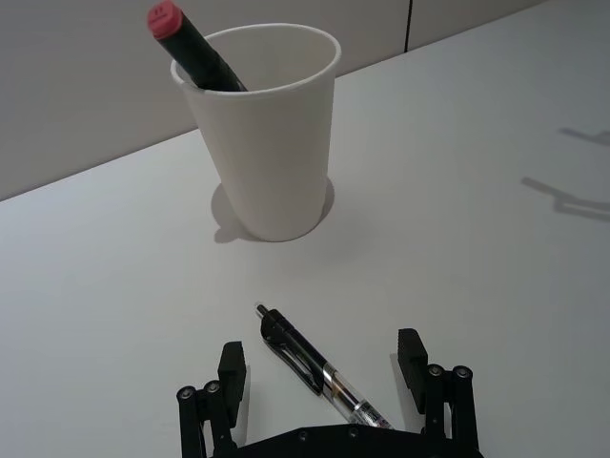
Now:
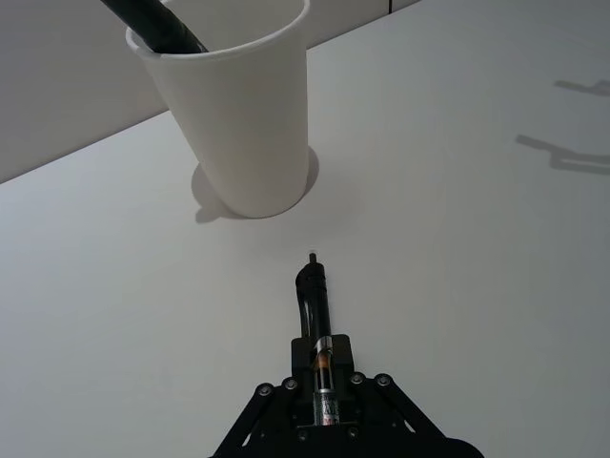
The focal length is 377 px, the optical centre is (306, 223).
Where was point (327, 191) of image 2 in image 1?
[341, 220]
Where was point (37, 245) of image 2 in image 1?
[61, 254]
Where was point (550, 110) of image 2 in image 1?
[556, 155]
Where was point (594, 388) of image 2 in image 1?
[592, 430]
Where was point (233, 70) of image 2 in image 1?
[269, 108]
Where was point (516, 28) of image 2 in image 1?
[526, 74]
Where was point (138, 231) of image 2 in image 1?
[159, 246]
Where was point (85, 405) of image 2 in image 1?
[101, 413]
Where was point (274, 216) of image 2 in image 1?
[290, 240]
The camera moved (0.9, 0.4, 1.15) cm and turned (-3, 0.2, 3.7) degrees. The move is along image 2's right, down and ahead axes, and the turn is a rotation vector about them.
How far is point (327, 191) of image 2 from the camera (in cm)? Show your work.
In image 1: (341, 220)
Lens distortion: small
With the camera's turn undone = (341, 220) rotated by (3, -0.2, -3.7) degrees = (339, 198)
Disparity in x = 339 − 327 = 12 px
Pixels from centre = 339 − 306 = 33 px
Depth = (focal length × move right − pixels from centre × move ahead) ÷ disparity = (377 × 0.9 − 33 × 1.15) ÷ 12 = (339.3 − 37.95) ÷ 12 = 301.35 ÷ 12 = 25.1 cm
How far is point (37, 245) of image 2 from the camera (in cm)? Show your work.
In image 1: (61, 254)
Lens distortion: small
With the camera's turn undone = (61, 254) rotated by (3, -0.2, -3.7) degrees = (62, 250)
Disparity in x = 62 − 37 = 25 px
Pixels from centre = 62 − 306 = -244 px
Depth = (focal length × move right − pixels from centre × move ahead) ÷ disparity = (377 × 0.9 − (-244) × 1.15) ÷ 25 = (339.3 − (-280.6)) ÷ 25 = 619.9 ÷ 25 = 24.8 cm
